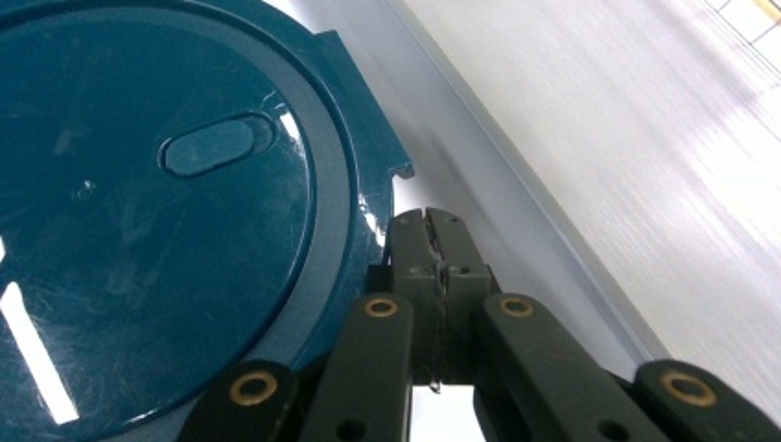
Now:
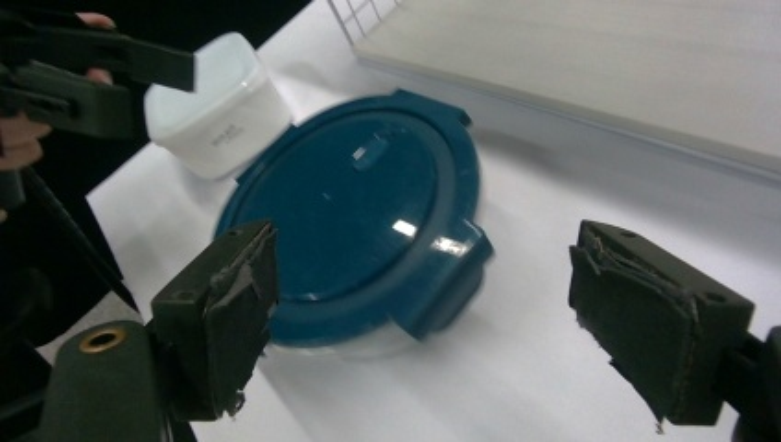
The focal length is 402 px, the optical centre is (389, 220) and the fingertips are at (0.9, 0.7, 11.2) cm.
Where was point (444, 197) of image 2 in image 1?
[295, 318]
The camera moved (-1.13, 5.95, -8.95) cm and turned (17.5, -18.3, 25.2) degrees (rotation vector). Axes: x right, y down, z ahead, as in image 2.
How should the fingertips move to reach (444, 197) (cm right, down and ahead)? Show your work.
In image 1: (295, 318)
Lens distortion: small
Without the rotation = (295, 318) rotated by (-17.5, 18.3, -25.2) degrees = (505, 466)
Parallax in y = 466 - 197 = 269 px
Pixels from centre = 466 - 220 = 246 px
Depth = (focal length × move down - pixels from centre × move ahead) / parallax = (402 × 5.95 - 246 × (-8.95)) / 269 = (2391.9 - (-2201.7)) / 269 = 4593.6 / 269 = 17.1 cm
Right of the camera = (x - centre x) × depth / focal length = (444 - 389) × 17.1 / 402 = 2.3 cm
Down from the camera = (y - centre y) × depth / focal length = (197 - 220) × 17.1 / 402 = -1.0 cm
Offset = (right, down, depth) - fingertips = (2.3, -1.0, 17.1) - (0.9, 0.7, 11.2) = (1.4, -1.7, 5.9) cm
Would the fingertips close on that exact spot? no
